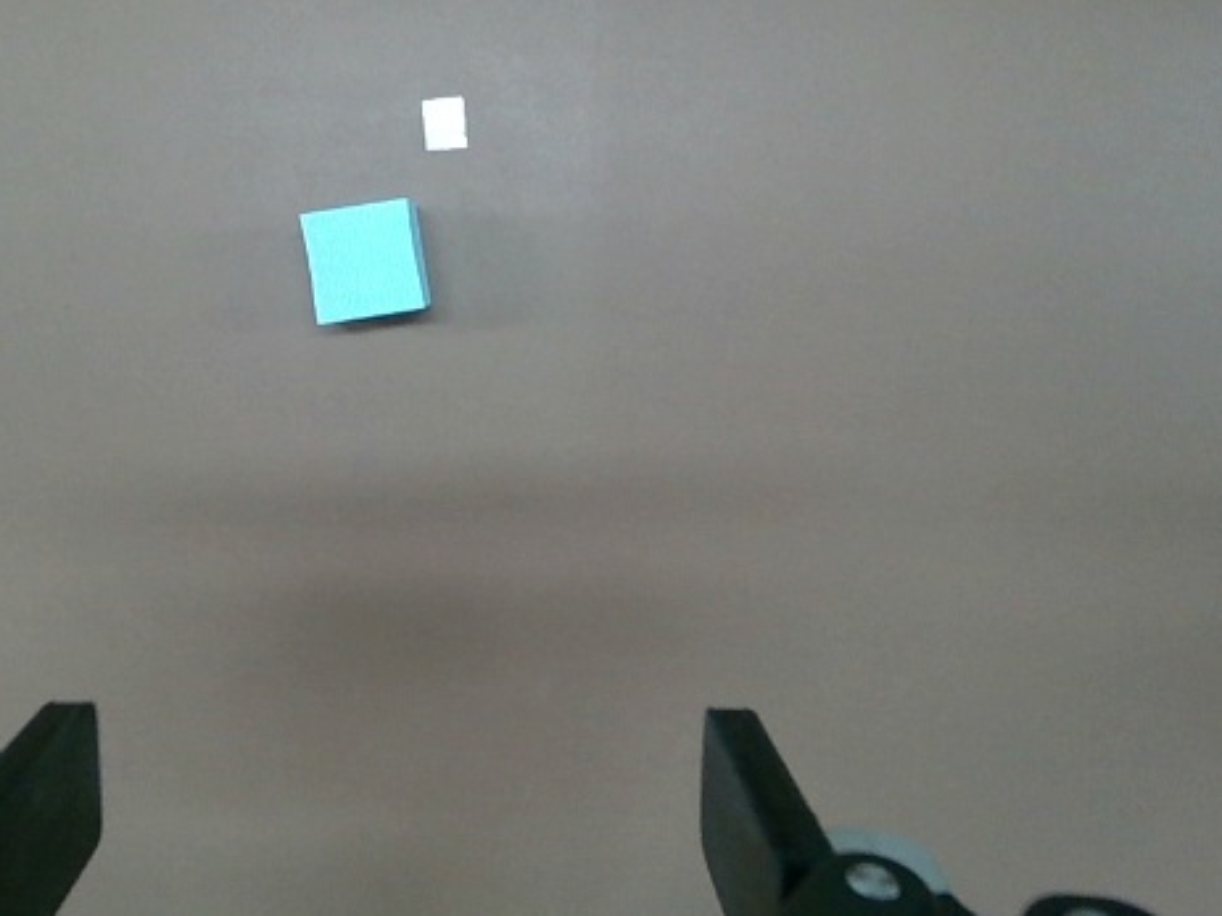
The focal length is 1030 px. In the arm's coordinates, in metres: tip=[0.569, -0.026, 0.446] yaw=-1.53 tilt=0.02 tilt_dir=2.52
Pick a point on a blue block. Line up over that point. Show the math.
Blue block: pixel (365, 249)
Going straight down, the gripper lands at: (464, 365)
Error right in the picture ≈ -0.051 m
Error up in the picture ≈ 0.072 m
Picture right, in the arm's axes = (cos(yaw), sin(yaw)) = (cos(-1.53), sin(-1.53)) = (0.041, -0.999)
Picture up, in the arm's axes = (-sin(yaw), cos(yaw)) = (0.999, 0.041)
Move = error right * picture right + error up * picture up = -0.051 * (0.041, -0.999) + 0.072 * (0.999, 0.041) = (0.070, 0.054) m
New position = tip + move = (0.569, -0.026) + (0.070, 0.054) = (0.639, 0.028) m
Length of the move = sqrt(0.070^2 + 0.054^2) = 0.088 m
Lined up before the move (within 0.02 m)? 0.088 >= 0.02, so no
